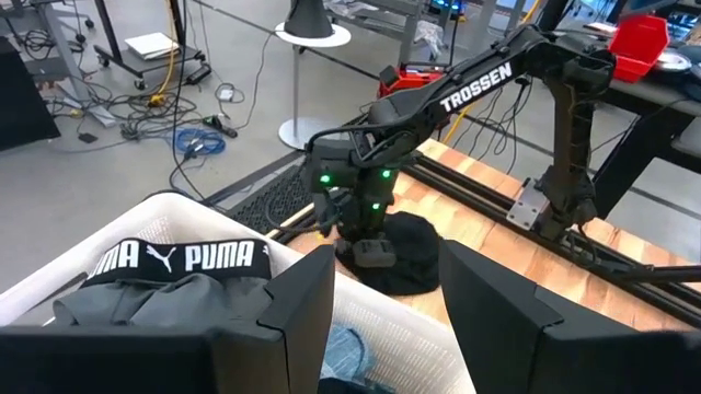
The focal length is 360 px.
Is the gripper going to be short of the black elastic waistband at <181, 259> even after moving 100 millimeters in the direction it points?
yes
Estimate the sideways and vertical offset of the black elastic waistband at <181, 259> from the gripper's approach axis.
left 0.185 meters and down 0.123 meters
